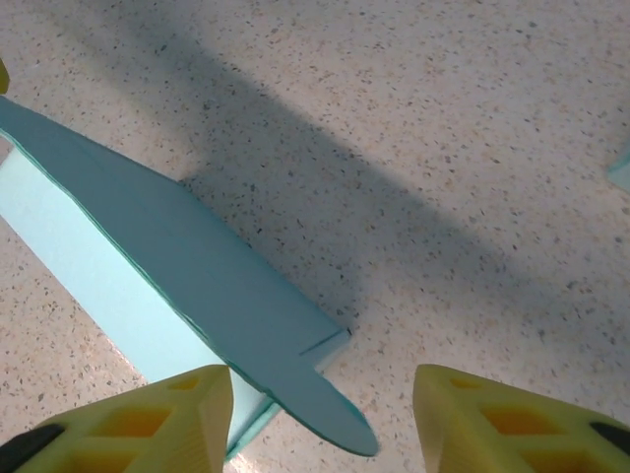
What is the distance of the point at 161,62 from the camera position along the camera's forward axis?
284 millimetres

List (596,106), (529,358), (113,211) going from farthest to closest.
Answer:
1. (596,106)
2. (529,358)
3. (113,211)

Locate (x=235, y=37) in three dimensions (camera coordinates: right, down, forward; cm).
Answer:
(-5.9, -14.7, 27.8)

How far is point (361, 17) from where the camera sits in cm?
26.5

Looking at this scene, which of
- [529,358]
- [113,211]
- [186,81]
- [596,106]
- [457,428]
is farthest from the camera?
[186,81]

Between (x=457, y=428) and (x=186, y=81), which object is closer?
(x=457, y=428)

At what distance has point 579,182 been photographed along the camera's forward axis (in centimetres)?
22.0

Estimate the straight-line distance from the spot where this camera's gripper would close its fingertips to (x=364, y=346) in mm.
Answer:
133

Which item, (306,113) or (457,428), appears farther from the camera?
(306,113)

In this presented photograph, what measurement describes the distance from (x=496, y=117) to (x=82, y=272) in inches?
9.29

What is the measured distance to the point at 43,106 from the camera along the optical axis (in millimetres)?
293

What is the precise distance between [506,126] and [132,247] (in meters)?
0.22

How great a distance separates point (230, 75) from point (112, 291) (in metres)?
0.19

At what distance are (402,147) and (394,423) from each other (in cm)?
16.2

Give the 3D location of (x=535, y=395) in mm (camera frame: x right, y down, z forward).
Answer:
(41, 29, 72)

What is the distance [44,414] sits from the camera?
24.3 cm

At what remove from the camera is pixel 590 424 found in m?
0.06

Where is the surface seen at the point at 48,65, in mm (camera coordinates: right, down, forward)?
(-211, -138, 301)

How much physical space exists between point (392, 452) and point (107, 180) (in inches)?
7.75

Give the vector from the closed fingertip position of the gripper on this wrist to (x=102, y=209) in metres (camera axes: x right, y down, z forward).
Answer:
(-0.077, -0.046, 0.042)

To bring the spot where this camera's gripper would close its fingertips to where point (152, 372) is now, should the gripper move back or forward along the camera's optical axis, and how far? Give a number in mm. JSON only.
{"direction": "forward", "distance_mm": 43}

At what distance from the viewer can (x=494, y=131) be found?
234mm

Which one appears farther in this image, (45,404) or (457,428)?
(45,404)

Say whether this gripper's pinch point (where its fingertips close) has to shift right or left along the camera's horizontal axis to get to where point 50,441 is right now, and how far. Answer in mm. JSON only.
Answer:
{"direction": "left", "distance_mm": 43}

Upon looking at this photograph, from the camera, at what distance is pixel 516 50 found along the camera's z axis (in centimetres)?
24.2

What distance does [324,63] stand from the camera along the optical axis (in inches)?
10.32

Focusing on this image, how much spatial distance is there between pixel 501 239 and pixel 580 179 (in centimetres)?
5.8
